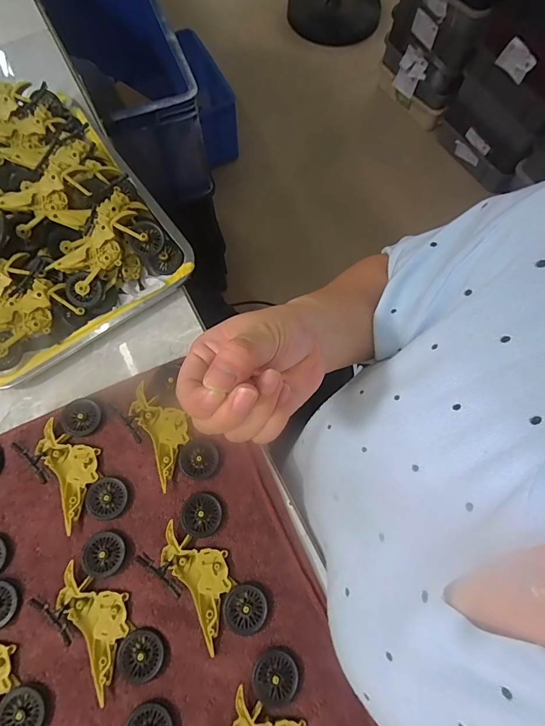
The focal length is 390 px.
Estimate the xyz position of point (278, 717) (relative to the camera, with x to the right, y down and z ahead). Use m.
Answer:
(0.005, 0.283, 0.308)

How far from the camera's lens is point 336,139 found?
161.4 centimetres

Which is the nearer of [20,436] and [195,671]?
[195,671]

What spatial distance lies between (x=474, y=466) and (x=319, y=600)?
0.210 metres

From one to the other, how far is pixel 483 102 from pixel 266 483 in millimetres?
1521

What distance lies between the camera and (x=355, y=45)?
1.735m

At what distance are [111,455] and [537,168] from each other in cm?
156.0

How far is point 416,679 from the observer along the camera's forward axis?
0.733 feet

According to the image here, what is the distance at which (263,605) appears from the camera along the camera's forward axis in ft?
1.081

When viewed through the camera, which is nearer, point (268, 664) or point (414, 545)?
point (414, 545)

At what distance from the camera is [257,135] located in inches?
62.30

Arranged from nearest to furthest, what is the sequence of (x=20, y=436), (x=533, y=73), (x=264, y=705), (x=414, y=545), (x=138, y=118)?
(x=414, y=545) < (x=264, y=705) < (x=20, y=436) < (x=138, y=118) < (x=533, y=73)

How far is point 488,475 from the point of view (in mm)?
202

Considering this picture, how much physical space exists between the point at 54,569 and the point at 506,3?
5.422 ft

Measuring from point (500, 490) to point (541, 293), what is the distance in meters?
0.103

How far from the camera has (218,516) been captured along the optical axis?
35.7cm

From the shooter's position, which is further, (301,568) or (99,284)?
(99,284)

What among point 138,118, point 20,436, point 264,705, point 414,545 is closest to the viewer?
point 414,545

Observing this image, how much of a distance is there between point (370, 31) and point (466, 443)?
87.44 inches

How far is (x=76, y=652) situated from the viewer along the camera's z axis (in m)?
0.325

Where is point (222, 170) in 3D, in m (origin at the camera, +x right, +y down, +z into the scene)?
(-0.203, -0.776, 1.554)

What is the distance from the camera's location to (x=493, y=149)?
138.0cm

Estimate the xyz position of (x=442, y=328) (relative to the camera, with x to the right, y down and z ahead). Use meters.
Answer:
(0.109, -0.022, 0.248)
